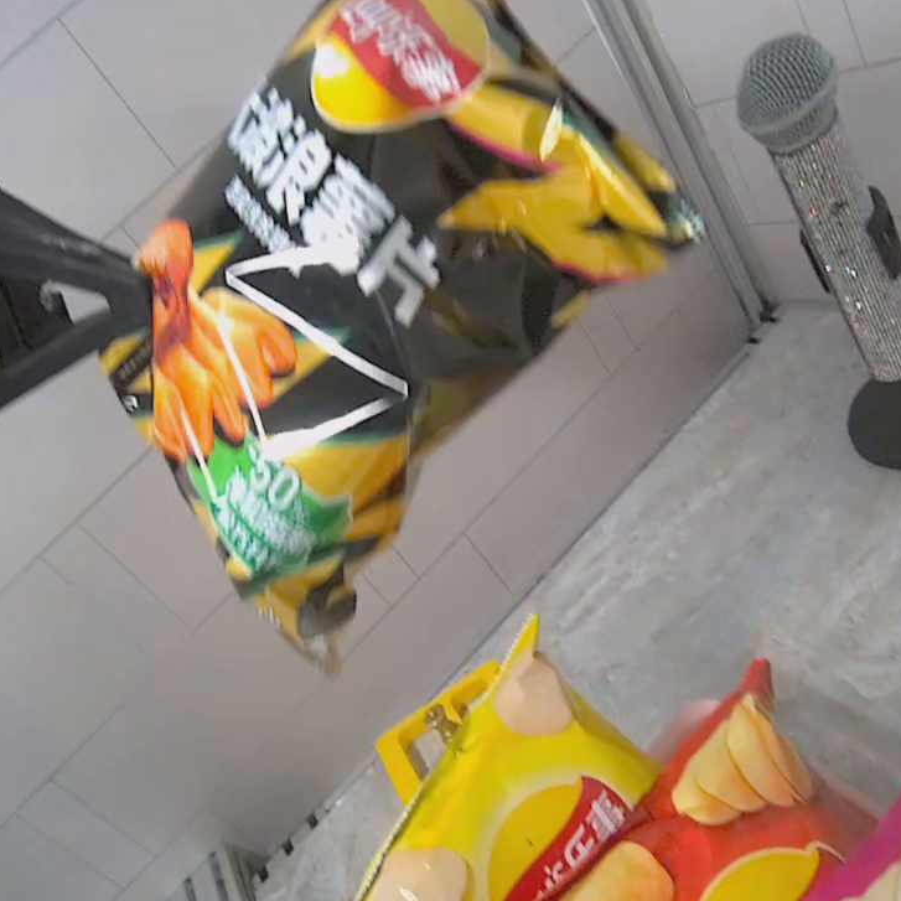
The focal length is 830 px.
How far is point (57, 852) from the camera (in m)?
0.707
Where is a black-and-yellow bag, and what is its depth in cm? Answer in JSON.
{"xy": [413, 205], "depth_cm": 25.1}
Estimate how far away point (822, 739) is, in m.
0.501
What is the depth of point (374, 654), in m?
0.782
